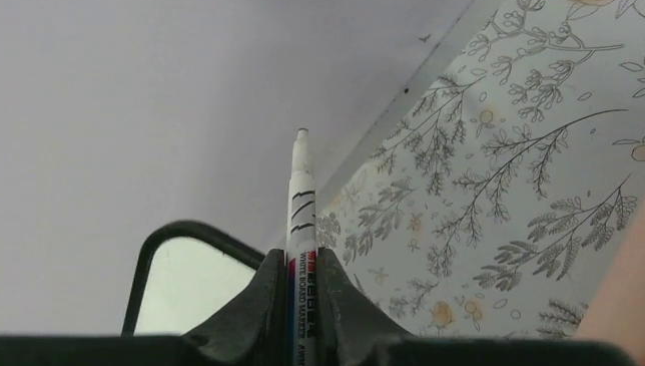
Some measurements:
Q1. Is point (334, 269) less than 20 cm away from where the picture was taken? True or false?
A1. true

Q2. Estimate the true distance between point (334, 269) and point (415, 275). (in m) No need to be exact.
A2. roughly 0.24 m

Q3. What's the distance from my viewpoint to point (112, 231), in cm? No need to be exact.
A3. Around 35 cm.

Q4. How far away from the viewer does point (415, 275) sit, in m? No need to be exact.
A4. Close to 0.34 m.

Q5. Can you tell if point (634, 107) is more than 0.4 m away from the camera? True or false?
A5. false

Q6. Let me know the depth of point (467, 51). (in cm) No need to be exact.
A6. Depth: 30 cm.

